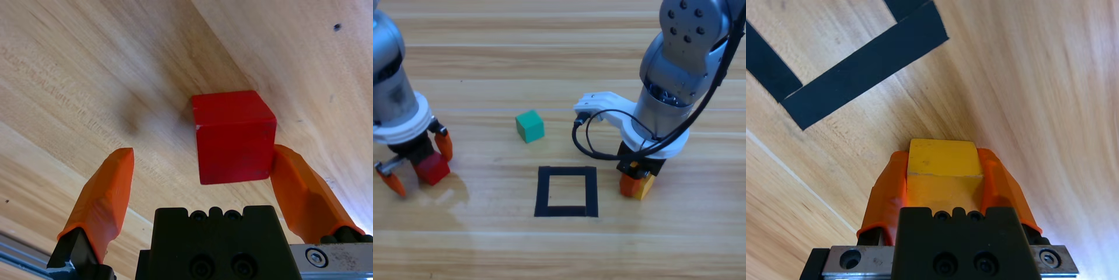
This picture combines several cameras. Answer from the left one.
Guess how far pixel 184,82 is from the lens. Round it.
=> 14 centimetres.
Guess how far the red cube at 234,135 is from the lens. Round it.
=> 11 centimetres.
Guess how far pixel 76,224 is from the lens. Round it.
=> 8 centimetres.
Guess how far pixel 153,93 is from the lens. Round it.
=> 14 centimetres.
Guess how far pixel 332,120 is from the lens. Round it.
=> 16 centimetres.
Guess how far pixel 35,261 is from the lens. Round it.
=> 22 centimetres.
